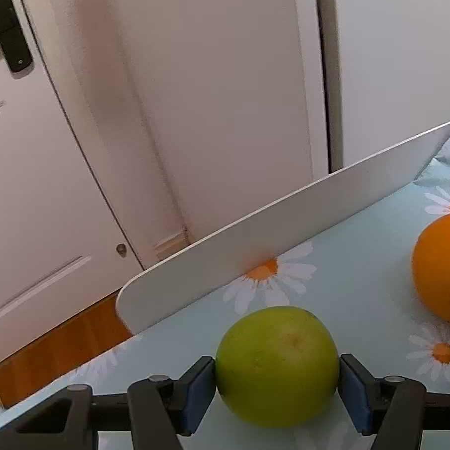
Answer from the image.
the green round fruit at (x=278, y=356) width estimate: 4.5 centimeters
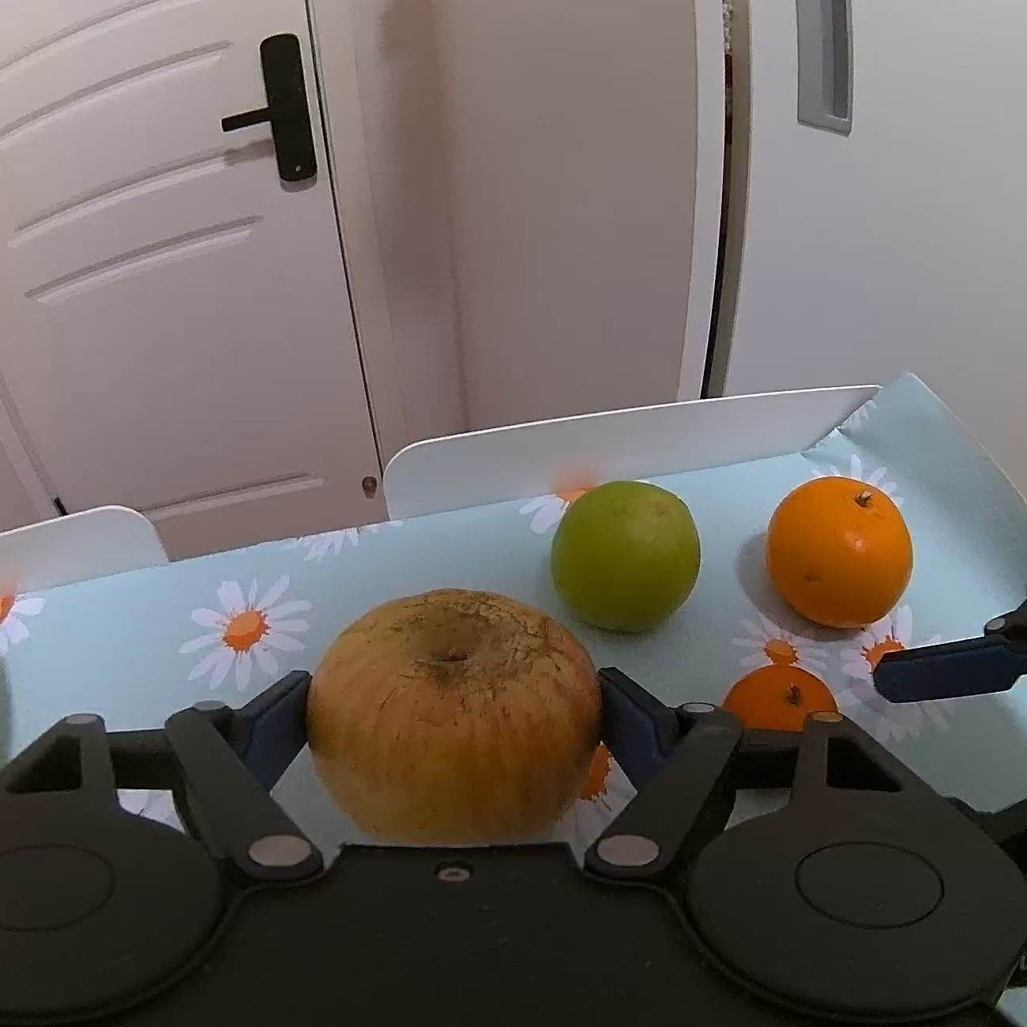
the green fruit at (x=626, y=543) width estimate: 5.0 centimeters
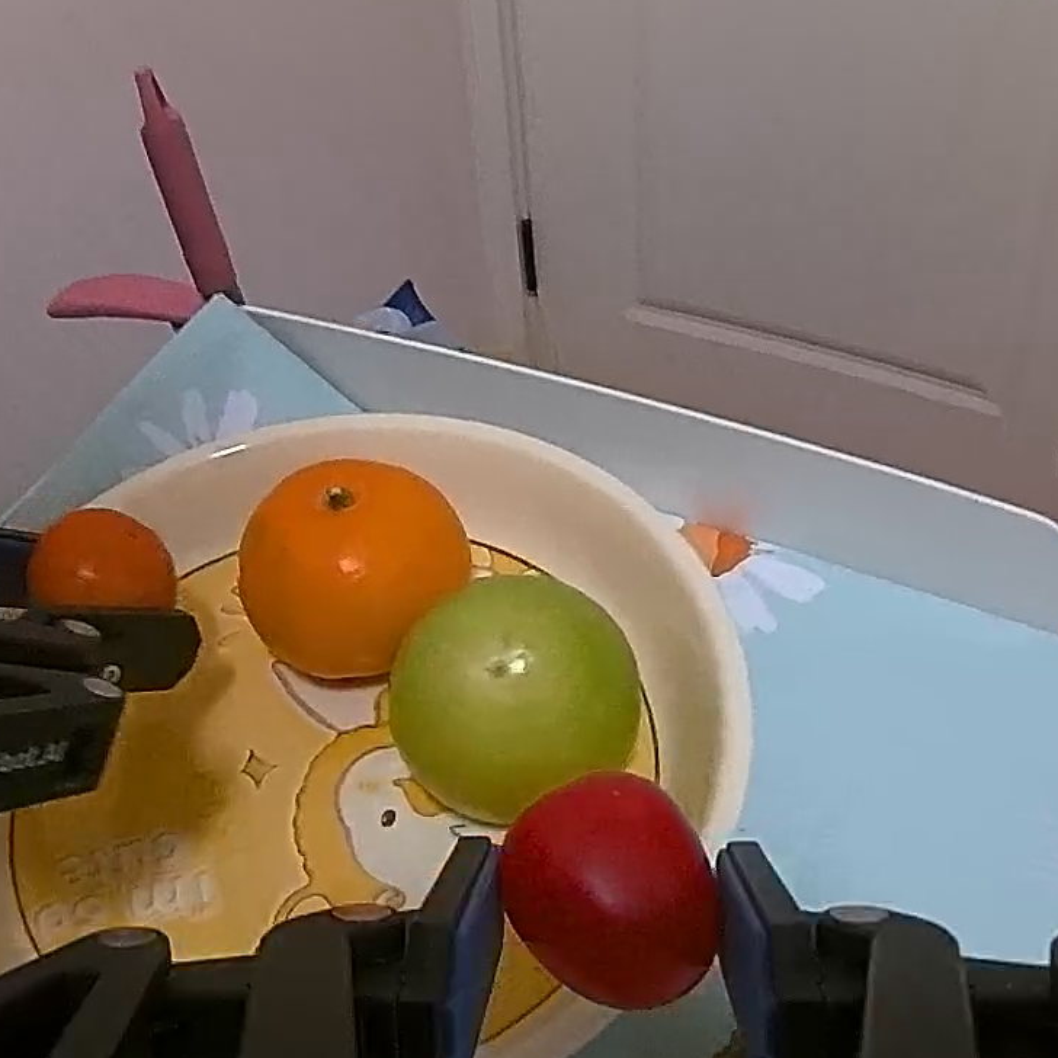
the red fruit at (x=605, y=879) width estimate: 2.5 centimeters
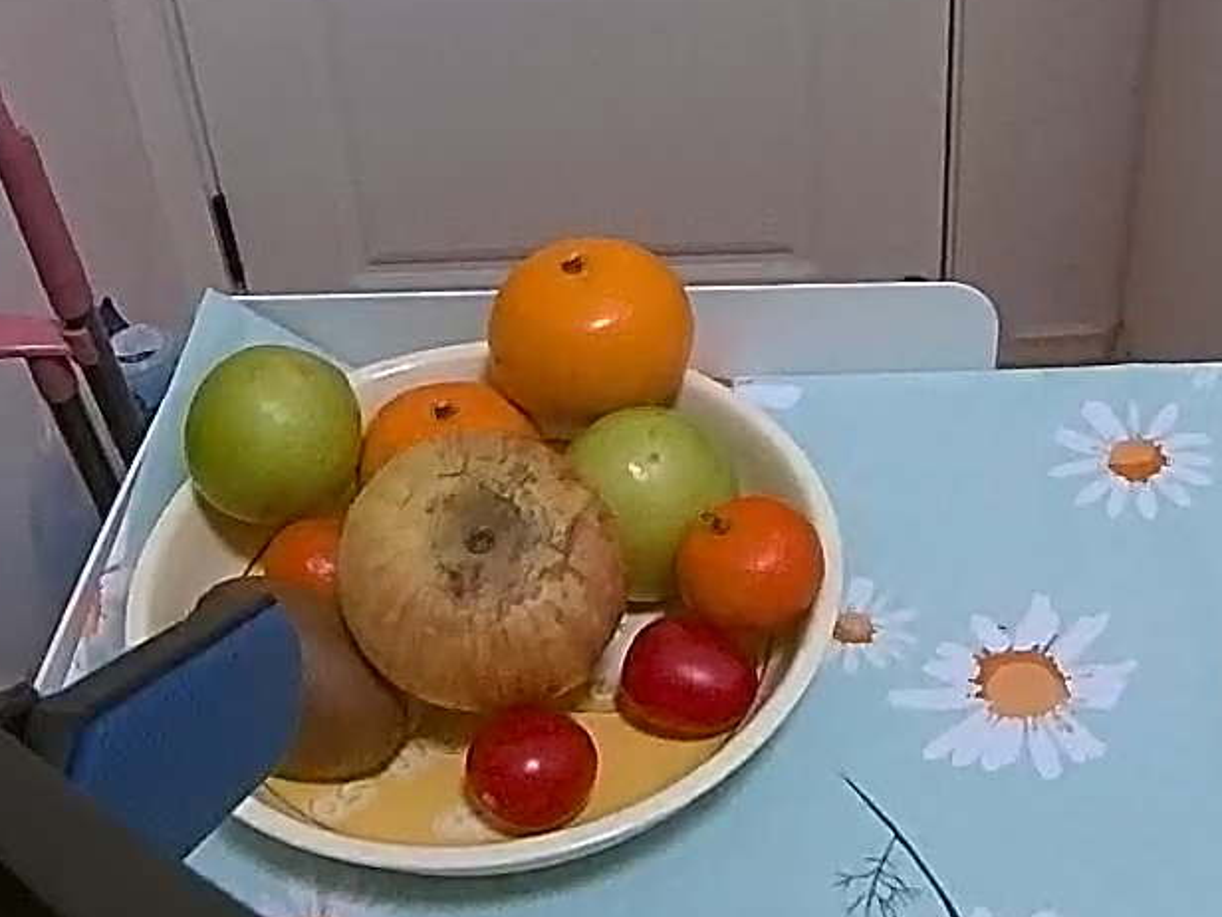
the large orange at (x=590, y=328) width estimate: 6.0 centimeters
